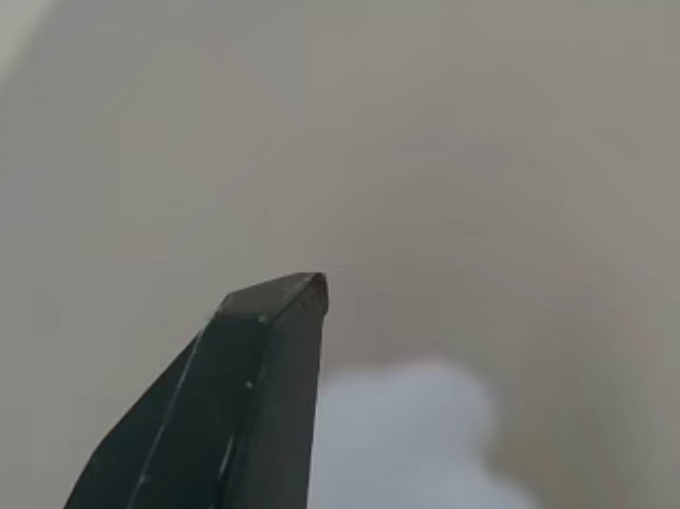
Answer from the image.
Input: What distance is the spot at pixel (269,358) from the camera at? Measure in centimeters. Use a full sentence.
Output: In camera coordinates, the spot at pixel (269,358) has a depth of 7.5 cm.
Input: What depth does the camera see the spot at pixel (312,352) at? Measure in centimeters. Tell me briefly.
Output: The spot at pixel (312,352) sits 9.3 cm from the camera.
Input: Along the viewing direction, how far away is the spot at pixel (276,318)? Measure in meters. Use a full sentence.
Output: In this image, the depth of the spot at pixel (276,318) is roughly 0.079 m.
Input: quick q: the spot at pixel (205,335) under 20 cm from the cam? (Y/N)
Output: Y
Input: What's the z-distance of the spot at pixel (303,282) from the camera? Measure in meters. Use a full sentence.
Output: The spot at pixel (303,282) appears at a camera distance of 0.092 m.
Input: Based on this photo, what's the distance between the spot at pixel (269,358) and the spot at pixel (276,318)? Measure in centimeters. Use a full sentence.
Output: A string stretched from the spot at pixel (269,358) to the spot at pixel (276,318) would measure 0.5 cm.
